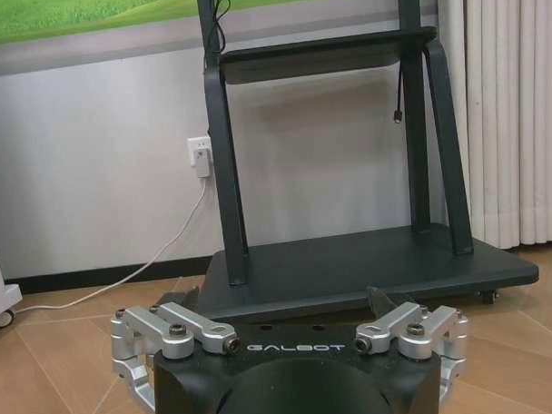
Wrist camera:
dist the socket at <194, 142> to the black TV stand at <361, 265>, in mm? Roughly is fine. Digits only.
605

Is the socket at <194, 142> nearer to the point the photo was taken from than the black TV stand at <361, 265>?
Nope.

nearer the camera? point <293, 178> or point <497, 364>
point <497, 364>

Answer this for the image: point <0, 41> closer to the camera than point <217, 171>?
Nope.

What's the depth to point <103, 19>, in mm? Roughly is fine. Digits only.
1012

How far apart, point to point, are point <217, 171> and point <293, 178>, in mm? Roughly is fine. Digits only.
357

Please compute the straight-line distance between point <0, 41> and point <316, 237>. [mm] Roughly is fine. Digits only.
1105

